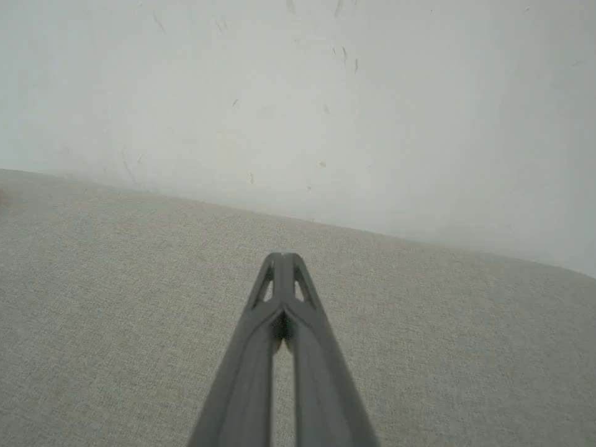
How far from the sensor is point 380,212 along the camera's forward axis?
1.797ft

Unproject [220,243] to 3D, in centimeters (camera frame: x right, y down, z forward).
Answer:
(-9.2, 2.4, 35.8)

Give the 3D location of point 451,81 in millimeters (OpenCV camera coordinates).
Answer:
(204, -190, 412)

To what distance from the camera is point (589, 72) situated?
375 millimetres

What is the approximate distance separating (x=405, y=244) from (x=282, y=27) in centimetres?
33.7

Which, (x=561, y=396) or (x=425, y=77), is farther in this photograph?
(x=425, y=77)

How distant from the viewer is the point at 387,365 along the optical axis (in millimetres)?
247

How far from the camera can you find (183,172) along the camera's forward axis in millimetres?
583

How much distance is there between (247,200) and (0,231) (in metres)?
0.362

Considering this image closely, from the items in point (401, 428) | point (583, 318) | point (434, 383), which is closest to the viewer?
point (401, 428)

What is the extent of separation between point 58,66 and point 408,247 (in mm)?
653

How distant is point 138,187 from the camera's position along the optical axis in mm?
624

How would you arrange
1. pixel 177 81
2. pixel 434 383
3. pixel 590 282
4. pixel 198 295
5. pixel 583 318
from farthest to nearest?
pixel 177 81, pixel 590 282, pixel 583 318, pixel 198 295, pixel 434 383

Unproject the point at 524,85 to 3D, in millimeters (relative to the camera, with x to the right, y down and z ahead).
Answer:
(293, -179, 398)

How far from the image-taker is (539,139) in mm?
432

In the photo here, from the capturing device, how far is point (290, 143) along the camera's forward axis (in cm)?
50.7

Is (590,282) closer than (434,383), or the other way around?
(434,383)

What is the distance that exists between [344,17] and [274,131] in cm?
18.7

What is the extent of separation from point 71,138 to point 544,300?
816mm

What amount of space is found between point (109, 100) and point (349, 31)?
0.427 meters

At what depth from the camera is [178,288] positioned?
0.941 ft

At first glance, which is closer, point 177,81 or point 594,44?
point 594,44

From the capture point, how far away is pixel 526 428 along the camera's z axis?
21.9 cm
